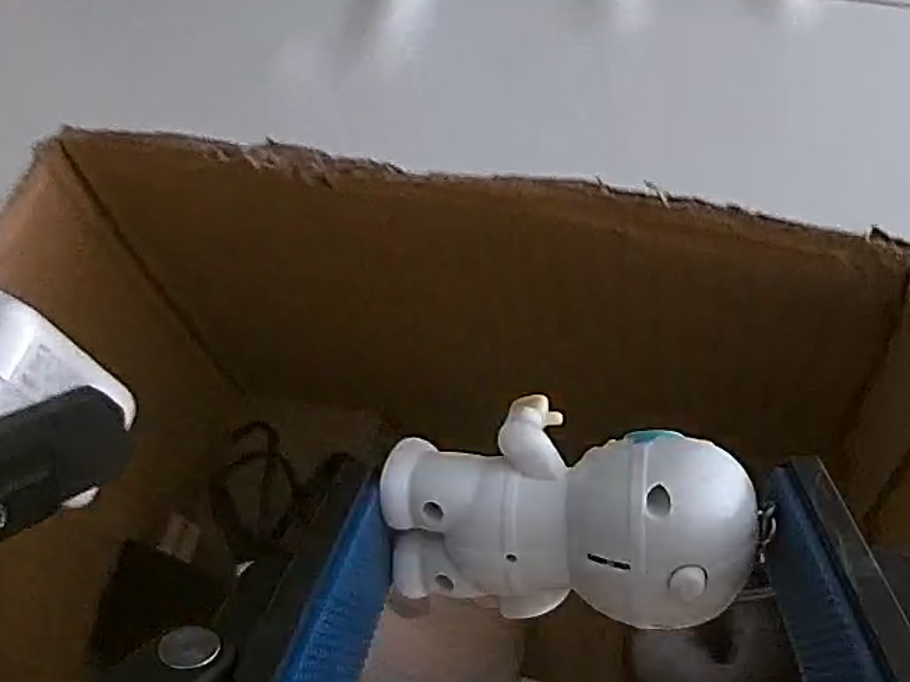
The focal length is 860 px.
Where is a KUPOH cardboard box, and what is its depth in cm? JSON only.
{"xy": [242, 283], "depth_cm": 24.9}
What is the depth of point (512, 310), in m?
0.221
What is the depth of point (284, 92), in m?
0.452
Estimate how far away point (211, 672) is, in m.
0.070
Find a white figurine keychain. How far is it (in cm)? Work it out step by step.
Location: (652, 522)
Endpoints: (381, 496), (757, 524)
Apparent span = sqrt((757 - 381)^2 + (524 - 496)^2) = 377 px
True span ≈ 4.9 cm
Distance = focal length * true span / apparent span = 860 * 4.9 / 377 = 11.2 cm
